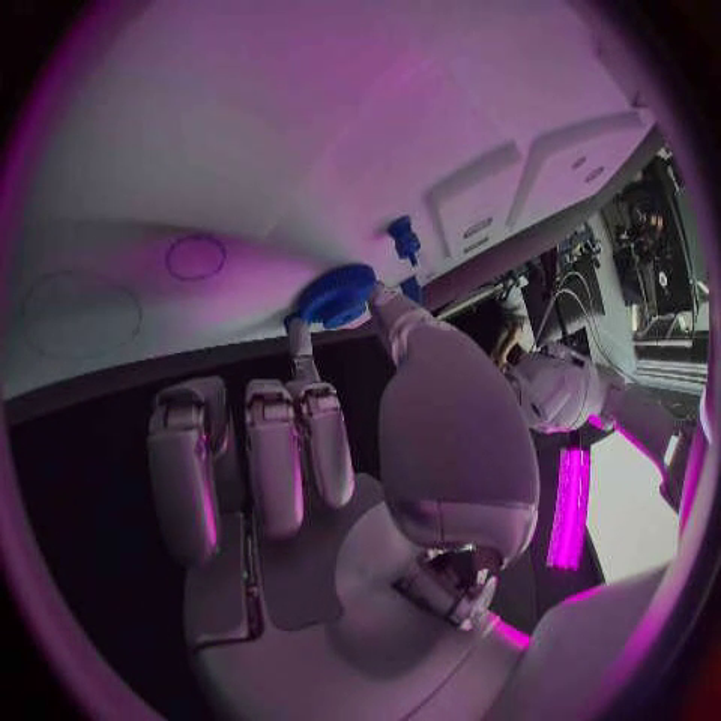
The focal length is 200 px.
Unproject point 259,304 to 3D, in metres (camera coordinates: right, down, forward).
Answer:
(-0.060, -0.028, 0.116)

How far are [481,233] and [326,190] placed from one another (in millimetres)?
138

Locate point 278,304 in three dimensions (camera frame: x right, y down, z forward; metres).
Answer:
(-0.052, -0.030, 0.130)

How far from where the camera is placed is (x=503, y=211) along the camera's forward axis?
0.363 ft

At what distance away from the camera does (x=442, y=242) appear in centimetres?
14.6

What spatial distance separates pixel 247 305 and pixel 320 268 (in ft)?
0.159

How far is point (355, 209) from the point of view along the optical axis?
7.9 cm

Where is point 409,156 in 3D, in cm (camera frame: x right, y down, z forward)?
(2.0, -6.1, 6.0)

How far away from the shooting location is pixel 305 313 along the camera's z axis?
139mm

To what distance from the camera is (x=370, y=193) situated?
7.3cm

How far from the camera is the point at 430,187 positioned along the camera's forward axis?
3.16 inches

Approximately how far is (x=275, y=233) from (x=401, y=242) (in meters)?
0.066

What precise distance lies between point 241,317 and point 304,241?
0.065 metres

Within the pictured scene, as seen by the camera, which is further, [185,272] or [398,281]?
[398,281]

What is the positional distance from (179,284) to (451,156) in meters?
0.123

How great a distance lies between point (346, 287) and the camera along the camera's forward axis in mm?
128

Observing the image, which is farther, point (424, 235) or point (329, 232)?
point (424, 235)

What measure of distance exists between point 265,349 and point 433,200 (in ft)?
0.688

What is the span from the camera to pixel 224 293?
0.289ft

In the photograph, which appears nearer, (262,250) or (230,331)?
(262,250)

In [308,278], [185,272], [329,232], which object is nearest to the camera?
[185,272]

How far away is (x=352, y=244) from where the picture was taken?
10.5cm

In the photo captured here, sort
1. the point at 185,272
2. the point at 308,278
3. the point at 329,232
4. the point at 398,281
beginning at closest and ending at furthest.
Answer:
the point at 185,272, the point at 329,232, the point at 308,278, the point at 398,281
